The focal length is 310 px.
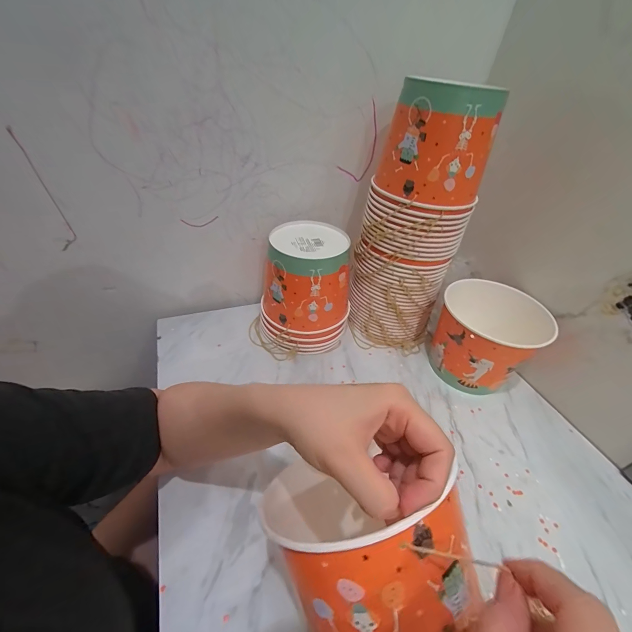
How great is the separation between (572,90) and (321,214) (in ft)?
1.292

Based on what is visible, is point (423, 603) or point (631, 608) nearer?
point (423, 603)

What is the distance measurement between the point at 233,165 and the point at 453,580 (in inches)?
20.96

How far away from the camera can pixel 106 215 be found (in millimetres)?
476

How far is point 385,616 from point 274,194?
0.538 metres

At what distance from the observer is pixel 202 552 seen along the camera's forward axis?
1.082ft

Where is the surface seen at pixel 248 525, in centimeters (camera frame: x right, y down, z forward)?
(-7.6, 23.8, 35.1)

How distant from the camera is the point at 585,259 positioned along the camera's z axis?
0.443m

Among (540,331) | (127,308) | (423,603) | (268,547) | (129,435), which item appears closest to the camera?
(423,603)

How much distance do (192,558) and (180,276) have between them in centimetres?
43.1

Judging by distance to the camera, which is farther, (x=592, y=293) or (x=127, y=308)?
(x=127, y=308)

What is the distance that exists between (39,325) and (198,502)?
17.17 inches

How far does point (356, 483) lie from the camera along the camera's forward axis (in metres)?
0.175

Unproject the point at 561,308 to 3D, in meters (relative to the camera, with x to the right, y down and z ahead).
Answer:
(0.376, -0.012, 0.475)

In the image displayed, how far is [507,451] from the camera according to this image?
1.470 feet

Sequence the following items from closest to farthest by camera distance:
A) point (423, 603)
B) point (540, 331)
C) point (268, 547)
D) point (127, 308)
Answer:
1. point (423, 603)
2. point (268, 547)
3. point (540, 331)
4. point (127, 308)

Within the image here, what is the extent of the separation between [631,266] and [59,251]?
2.652ft

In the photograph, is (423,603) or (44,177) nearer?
(423,603)

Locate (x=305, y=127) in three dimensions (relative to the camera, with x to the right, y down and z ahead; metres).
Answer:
(-0.016, -0.297, 0.487)

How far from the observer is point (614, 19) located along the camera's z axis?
1.207ft

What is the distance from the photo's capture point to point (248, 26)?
461mm

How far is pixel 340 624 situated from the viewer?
7.62 inches

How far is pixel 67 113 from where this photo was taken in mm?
373
